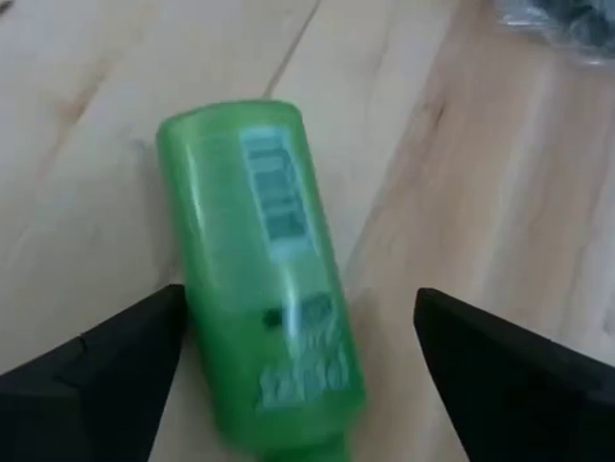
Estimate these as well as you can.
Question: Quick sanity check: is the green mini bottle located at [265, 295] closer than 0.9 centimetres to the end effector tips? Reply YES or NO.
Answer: NO

